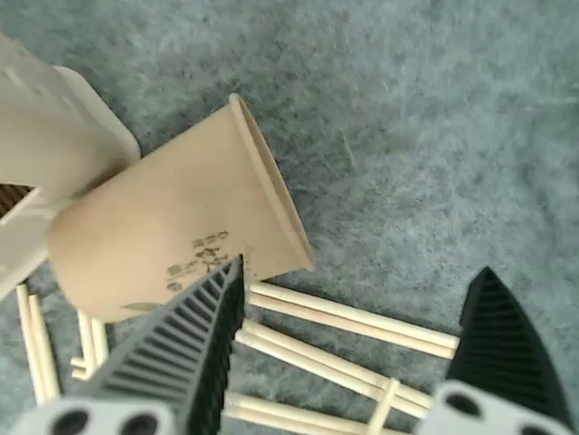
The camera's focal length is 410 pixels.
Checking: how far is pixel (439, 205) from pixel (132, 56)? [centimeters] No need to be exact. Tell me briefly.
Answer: Around 16cm.
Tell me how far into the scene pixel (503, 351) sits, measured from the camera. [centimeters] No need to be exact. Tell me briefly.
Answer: Pixel (503, 351) sits about 9cm away.
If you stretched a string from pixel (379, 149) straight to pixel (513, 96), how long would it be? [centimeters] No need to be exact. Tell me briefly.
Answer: The distance is about 6cm.
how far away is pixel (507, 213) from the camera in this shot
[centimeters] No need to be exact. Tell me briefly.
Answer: The camera is 18cm from pixel (507, 213).
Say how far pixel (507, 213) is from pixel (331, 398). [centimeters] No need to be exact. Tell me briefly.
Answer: Close to 12cm.
